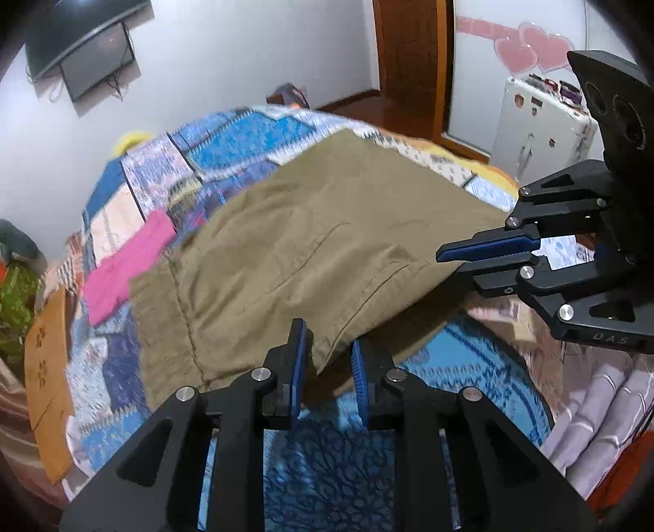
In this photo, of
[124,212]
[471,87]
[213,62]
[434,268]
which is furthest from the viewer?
[213,62]

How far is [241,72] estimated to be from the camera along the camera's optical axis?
1.174m

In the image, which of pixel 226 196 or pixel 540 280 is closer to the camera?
pixel 540 280

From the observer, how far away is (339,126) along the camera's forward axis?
0.459 m

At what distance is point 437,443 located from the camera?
0.046 metres

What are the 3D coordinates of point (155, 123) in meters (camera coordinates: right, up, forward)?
(-0.980, 0.798, 1.008)

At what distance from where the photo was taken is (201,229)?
0.246 metres

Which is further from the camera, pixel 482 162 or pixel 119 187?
pixel 482 162

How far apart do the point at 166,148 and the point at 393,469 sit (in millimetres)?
791

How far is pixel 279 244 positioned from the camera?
18.0 centimetres

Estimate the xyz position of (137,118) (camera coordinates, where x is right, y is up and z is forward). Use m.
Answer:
(-1.049, 0.800, 0.908)

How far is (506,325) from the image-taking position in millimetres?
137

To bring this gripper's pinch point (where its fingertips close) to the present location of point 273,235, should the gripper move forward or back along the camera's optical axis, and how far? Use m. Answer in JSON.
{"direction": "forward", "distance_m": 0.058}

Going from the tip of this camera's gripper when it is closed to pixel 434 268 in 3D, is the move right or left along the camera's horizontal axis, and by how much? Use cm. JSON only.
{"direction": "right", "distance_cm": 5.4}

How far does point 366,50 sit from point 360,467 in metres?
2.589

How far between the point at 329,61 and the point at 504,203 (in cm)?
198.8

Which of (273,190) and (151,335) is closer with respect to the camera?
(151,335)

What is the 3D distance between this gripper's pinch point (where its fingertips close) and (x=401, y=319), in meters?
0.049

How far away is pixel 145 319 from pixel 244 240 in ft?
0.351

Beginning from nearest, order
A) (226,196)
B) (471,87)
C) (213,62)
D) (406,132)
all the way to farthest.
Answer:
(226,196) < (471,87) < (213,62) < (406,132)

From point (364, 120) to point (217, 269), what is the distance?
6.291 ft

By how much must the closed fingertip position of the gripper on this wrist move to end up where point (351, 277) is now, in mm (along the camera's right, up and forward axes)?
(14, 27, 16)

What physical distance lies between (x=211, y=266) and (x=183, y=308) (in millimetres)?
40

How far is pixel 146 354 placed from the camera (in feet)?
0.458

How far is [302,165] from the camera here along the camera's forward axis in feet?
1.096

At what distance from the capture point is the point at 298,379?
3.01 inches

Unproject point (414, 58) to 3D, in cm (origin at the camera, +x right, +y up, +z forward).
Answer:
(69.9, 165.6, 142.7)
